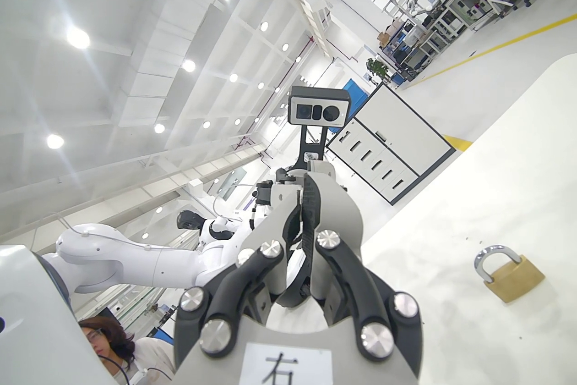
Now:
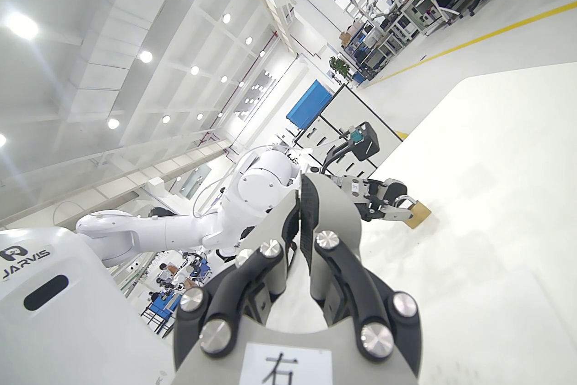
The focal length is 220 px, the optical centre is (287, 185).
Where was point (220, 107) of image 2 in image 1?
[256, 113]
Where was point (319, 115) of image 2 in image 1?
[354, 117]
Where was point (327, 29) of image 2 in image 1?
[365, 31]
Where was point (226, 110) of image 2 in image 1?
[262, 115]
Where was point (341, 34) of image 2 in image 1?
[380, 35]
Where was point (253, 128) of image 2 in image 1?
[287, 132]
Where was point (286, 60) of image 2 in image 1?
[322, 65]
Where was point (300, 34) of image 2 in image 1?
[336, 38]
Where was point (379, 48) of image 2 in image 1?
[421, 47]
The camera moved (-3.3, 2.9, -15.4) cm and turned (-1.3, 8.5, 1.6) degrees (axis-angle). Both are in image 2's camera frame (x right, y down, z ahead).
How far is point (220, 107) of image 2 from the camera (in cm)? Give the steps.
Match in image 1: (256, 113)
Lens distortion: small
Corrected for the turn = (256, 113) rotated by (1.3, -8.5, -1.6) degrees = (219, 106)
Parallax in x = 219 - 220 = -1 px, too small to triangulate
Estimated depth ≈ 614.7 cm
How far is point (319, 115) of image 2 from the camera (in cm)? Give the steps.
Match in image 1: (354, 117)
Lens distortion: small
Corrected for the turn = (354, 117) rotated by (1.3, -8.5, -1.6) degrees = (318, 112)
Parallax in y = 112 - 115 = -3 px, too small to triangulate
Estimated depth ≈ 215.8 cm
